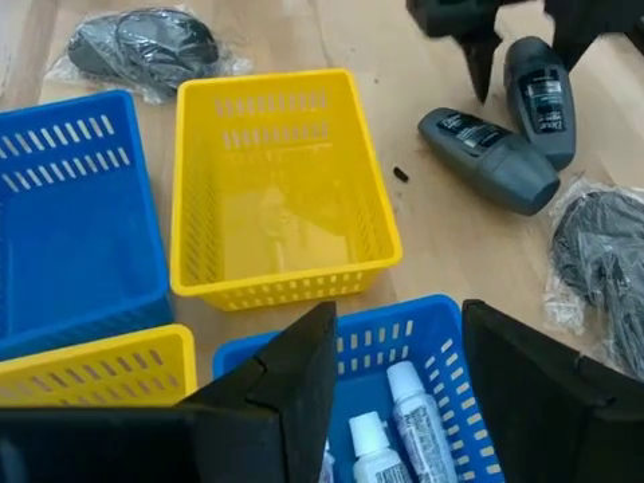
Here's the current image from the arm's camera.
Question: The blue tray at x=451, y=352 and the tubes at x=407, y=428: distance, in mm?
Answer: 43

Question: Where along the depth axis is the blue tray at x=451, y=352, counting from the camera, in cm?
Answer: 20.1

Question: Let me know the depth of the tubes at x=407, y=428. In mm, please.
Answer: 206

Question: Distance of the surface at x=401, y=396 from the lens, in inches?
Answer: 8.5

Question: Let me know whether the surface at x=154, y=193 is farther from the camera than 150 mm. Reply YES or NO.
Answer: YES

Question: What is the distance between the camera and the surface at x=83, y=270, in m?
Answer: 0.279

